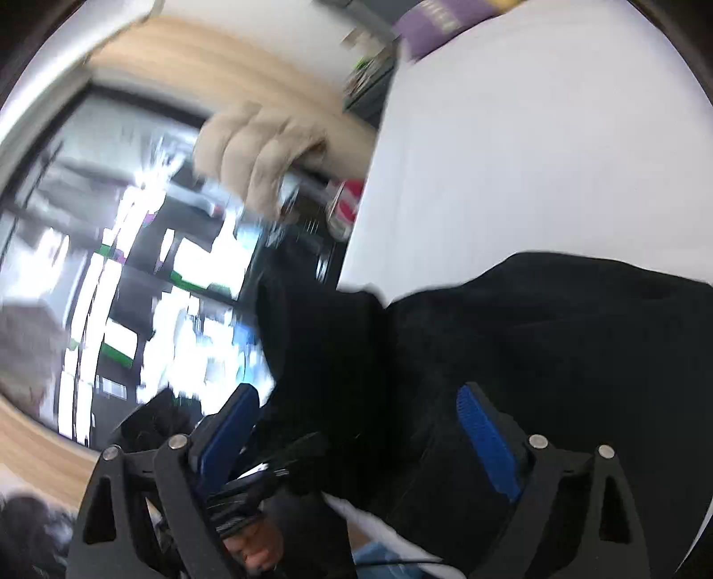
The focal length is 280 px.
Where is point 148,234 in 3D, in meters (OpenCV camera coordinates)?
(-2.035, -0.729, 2.045)

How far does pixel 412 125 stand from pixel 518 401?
59.4cm

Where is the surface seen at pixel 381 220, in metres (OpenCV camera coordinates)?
(0.042, -0.155, 0.466)

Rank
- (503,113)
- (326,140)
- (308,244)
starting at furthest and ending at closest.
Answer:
(308,244) > (326,140) > (503,113)

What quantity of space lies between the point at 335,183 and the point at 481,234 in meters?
1.458

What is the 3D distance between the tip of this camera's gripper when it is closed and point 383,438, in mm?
153

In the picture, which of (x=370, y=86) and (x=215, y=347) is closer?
(x=370, y=86)

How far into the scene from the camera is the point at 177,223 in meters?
2.247

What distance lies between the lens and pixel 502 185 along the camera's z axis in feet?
0.895

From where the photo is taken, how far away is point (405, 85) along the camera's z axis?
0.668m

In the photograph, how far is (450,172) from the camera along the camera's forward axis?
1.175 ft

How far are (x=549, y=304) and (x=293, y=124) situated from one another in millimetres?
1500

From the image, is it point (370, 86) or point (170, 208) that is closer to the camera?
point (370, 86)

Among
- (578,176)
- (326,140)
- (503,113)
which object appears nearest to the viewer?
(578,176)

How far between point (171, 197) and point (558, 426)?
3104 millimetres

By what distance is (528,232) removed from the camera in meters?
0.230

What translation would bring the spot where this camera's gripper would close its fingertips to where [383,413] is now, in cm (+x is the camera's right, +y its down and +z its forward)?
(2.4, 6.4, 12.6)

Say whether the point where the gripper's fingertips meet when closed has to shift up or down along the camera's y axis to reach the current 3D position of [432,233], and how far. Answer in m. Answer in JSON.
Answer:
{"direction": "up", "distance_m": 0.138}

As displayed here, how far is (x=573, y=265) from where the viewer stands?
16.5cm

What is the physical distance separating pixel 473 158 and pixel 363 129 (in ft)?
5.881

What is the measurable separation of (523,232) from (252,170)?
4.316 feet

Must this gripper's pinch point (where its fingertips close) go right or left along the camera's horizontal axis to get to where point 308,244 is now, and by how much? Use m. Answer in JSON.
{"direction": "left", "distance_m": 0.343}

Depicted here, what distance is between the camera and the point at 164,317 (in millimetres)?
2086

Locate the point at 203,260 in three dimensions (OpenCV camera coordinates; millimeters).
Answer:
(-1675, -531, 2648)

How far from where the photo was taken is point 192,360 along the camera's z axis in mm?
2250

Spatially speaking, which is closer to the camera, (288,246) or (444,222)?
(444,222)

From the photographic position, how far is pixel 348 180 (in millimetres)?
1606
